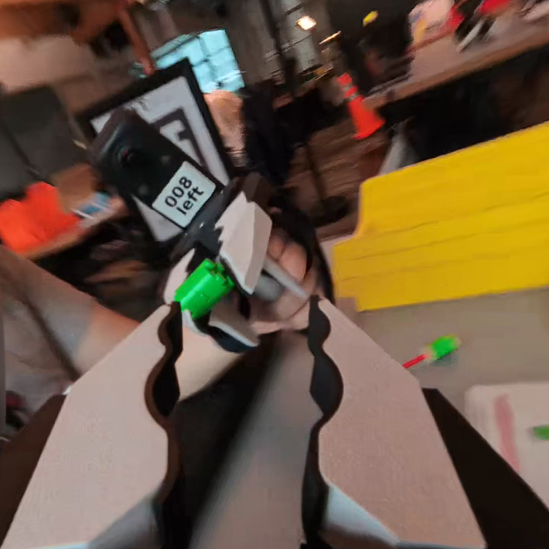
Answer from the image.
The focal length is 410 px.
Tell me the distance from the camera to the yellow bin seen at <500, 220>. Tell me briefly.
417 millimeters.
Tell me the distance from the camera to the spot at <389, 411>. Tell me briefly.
85 millimeters.
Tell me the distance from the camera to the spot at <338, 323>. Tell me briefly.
118 millimeters.
